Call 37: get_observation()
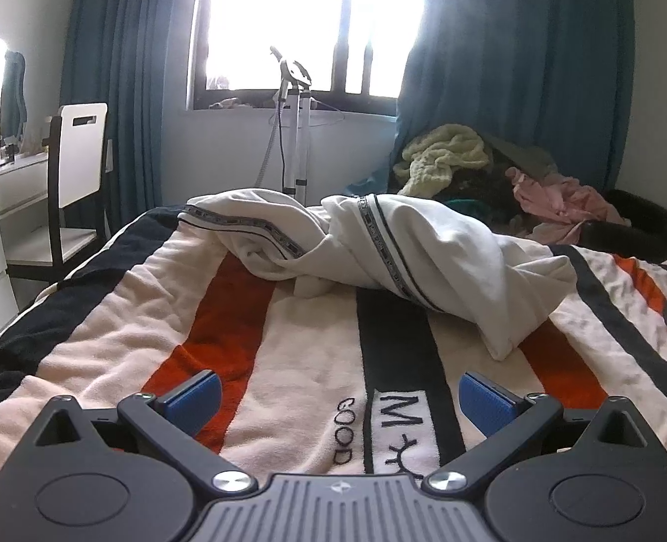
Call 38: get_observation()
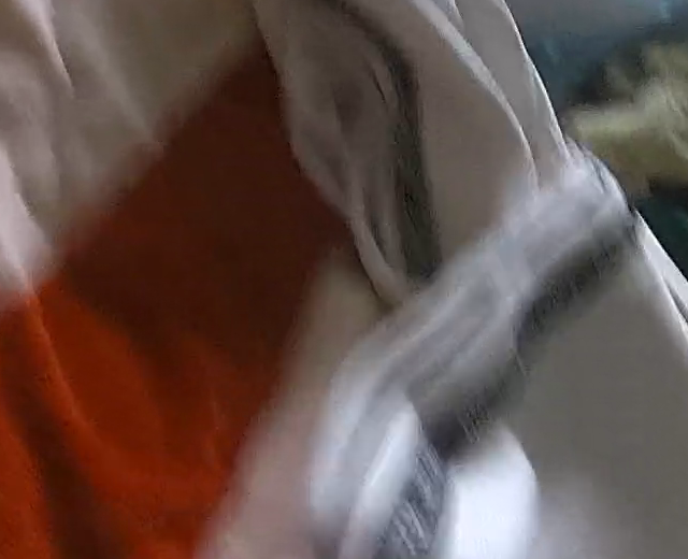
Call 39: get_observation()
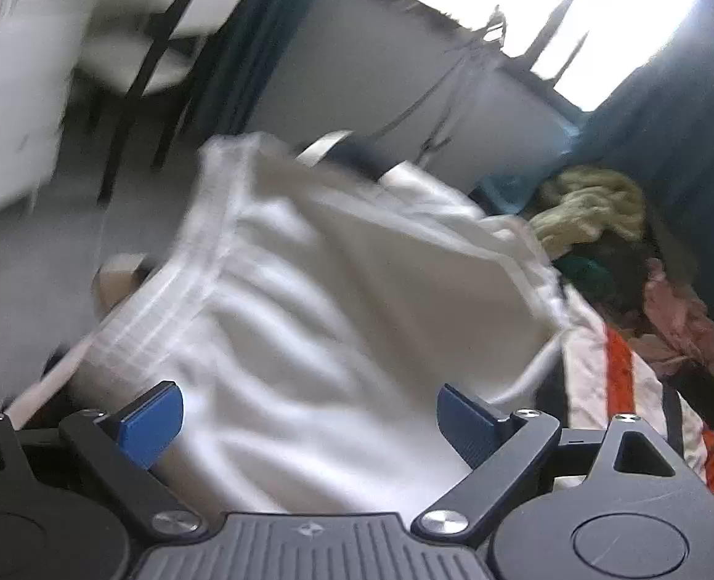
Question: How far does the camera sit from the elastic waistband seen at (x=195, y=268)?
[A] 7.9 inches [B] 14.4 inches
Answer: B

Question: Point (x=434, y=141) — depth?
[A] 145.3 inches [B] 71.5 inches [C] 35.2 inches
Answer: B

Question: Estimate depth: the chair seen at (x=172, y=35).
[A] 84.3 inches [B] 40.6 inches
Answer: B

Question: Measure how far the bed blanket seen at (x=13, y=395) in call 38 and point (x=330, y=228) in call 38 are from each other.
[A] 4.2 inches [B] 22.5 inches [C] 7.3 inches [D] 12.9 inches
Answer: C

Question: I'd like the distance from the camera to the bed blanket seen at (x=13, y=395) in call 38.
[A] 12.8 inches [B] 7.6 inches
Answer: B

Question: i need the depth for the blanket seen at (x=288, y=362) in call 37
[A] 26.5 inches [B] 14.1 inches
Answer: B

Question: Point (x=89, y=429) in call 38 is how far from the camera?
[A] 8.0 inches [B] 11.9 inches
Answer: A

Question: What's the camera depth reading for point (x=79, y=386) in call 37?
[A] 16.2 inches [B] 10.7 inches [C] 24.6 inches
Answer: B

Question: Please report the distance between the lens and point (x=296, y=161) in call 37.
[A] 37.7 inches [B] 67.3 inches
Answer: B

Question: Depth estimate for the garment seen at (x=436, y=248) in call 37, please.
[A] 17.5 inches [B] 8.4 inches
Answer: A

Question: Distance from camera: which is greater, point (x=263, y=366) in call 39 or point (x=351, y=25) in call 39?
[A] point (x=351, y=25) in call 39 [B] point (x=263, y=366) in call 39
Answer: A

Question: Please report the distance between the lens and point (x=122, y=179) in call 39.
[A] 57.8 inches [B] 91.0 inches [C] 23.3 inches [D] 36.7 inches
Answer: A

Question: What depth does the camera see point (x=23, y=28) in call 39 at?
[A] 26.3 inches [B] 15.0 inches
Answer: A

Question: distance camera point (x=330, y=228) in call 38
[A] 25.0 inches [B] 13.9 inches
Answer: B

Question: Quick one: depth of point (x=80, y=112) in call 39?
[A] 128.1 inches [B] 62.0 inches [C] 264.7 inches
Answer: B

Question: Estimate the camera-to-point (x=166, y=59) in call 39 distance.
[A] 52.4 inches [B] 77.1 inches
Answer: A

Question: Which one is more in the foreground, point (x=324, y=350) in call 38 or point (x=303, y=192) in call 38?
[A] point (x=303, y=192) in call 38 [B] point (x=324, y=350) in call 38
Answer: B

